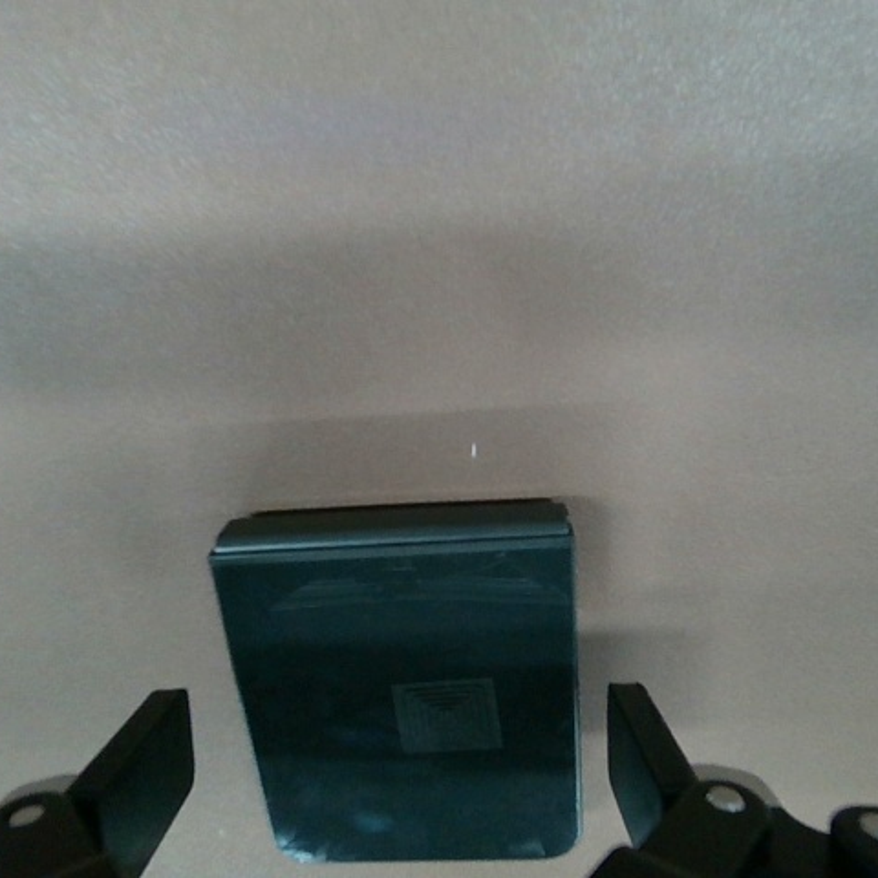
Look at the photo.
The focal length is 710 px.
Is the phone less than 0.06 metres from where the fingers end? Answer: yes
